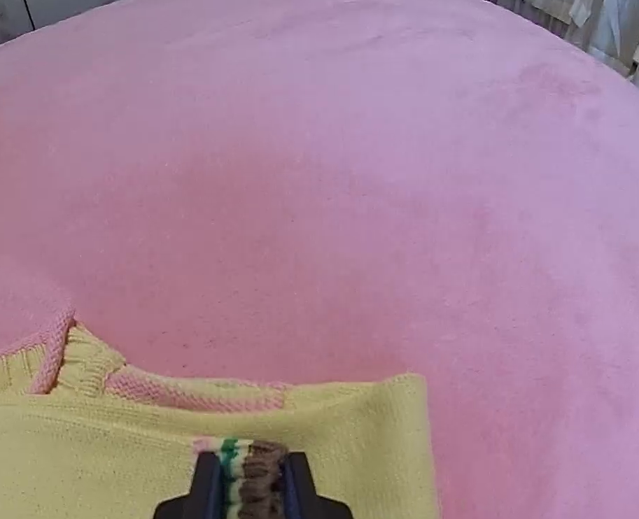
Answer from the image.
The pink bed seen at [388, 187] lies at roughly 201 millimeters from the camera.
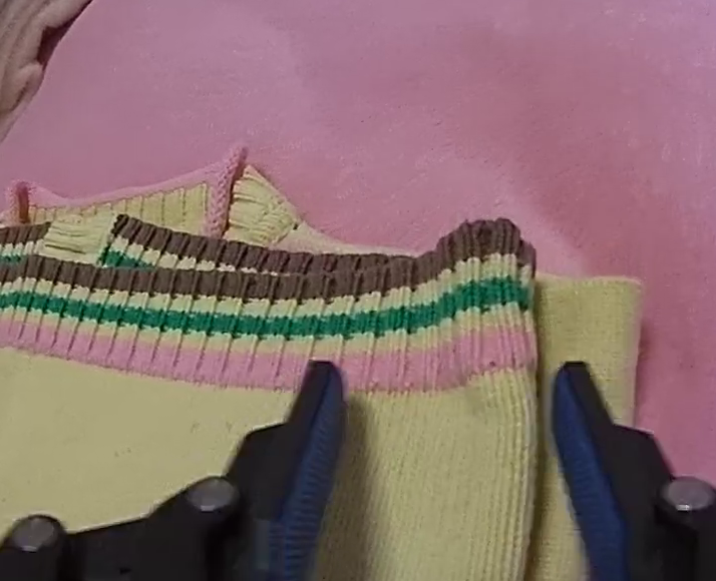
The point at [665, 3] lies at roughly 166 millimeters from the camera.
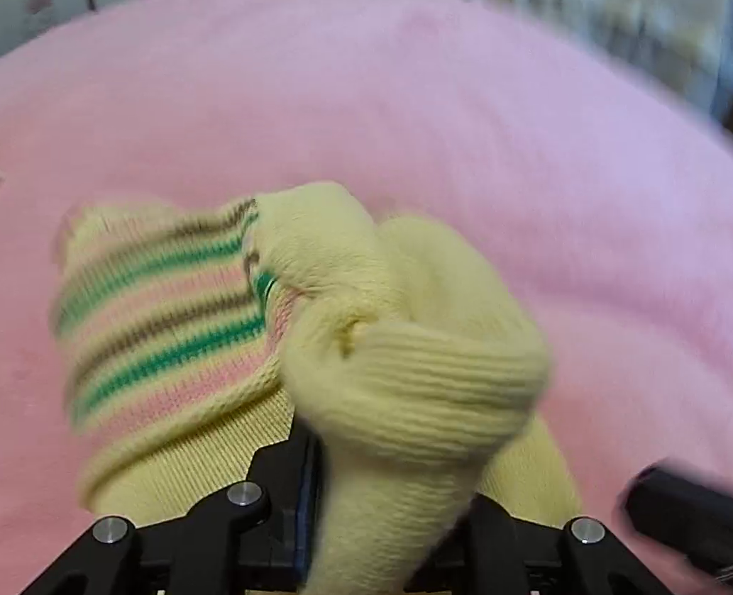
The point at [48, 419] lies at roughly 167 millimeters from the camera.
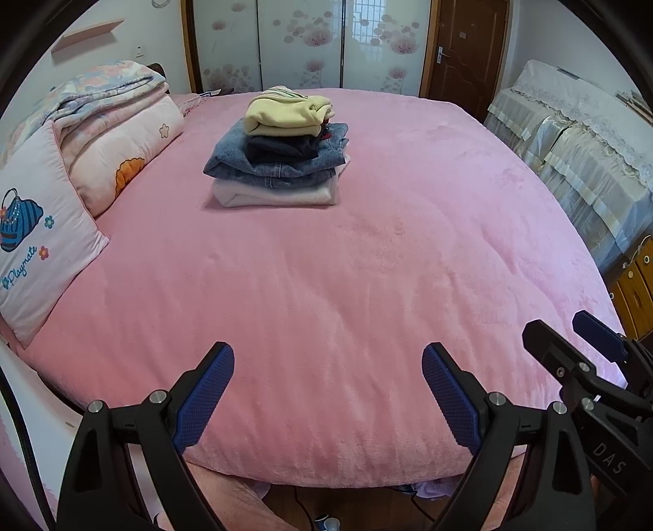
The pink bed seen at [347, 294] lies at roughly 350 millimeters from the camera.
